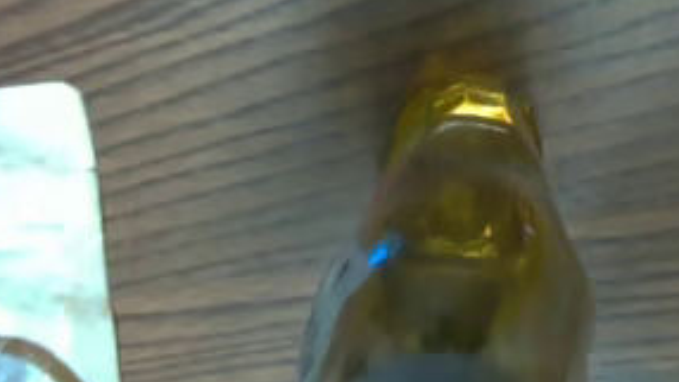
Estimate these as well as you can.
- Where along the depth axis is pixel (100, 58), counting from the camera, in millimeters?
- 244 millimeters
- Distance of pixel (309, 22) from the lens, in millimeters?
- 229 millimeters
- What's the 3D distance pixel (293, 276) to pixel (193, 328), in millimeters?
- 40 millimeters
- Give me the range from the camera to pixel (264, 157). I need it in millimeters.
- 243 millimeters
